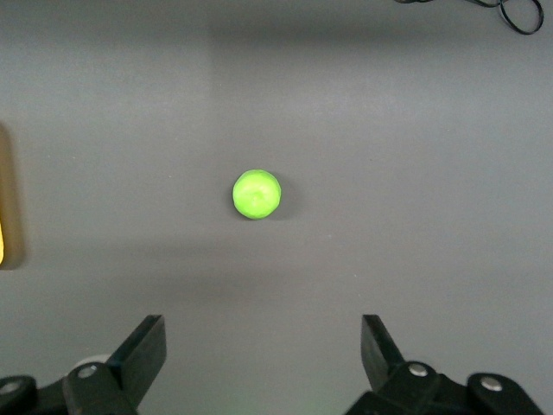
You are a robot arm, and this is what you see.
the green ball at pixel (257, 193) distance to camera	50.1 cm
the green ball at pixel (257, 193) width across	7.4 cm
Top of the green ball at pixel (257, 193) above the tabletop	7.3 cm
